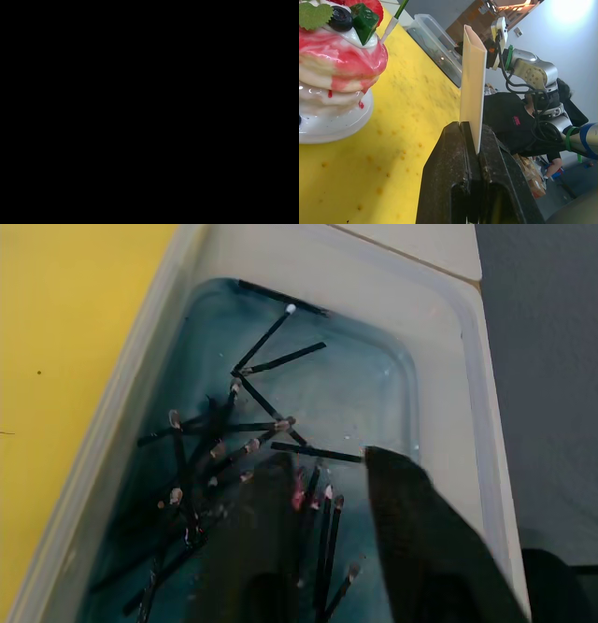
1. Please determine whether the spot at (416, 33) is closer to the camera than the cake at (336, 70).
No.
2. Along the viewing direction, how far away is the spot at (335, 13)? No need to be exact.
10 cm.
3. Estimate the camera's range to the spot at (407, 172). No need to be exact.
18 cm.
4. For this image, is the spot at (344, 77) less than 20 cm away from the camera?
Yes.
5. The spot at (560, 143) and the spot at (361, 186): which of them is farther from the lens?
The spot at (560, 143).
6. Next, the distance between the spot at (560, 143) and the cake at (336, 70). No need to be exact.
48 cm.
7. how far is it the spot at (416, 33) to the spot at (407, 172)
No need to be exact.
37 cm.
8. Report the depth value at the spot at (360, 18). No need to be exact.
12 cm.
